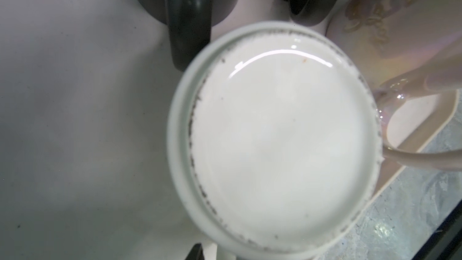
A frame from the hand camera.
Depth from the camera, the inverted pink mug near (425, 24) as reference: is the white mug near (269, 143) farther or closer?
Closer
Compared to the white mug near (269, 143), does the inverted pink mug near (425, 24) lie to the left or the right in this wrist-camera image?
Right
With respect to the picture, does the white mug near (269, 143) head down or up to reach the inverted pink mug near (425, 24)?
Up
Would the white mug near (269, 143) turn out narrow enough for fingers spreading to 5cm?
No
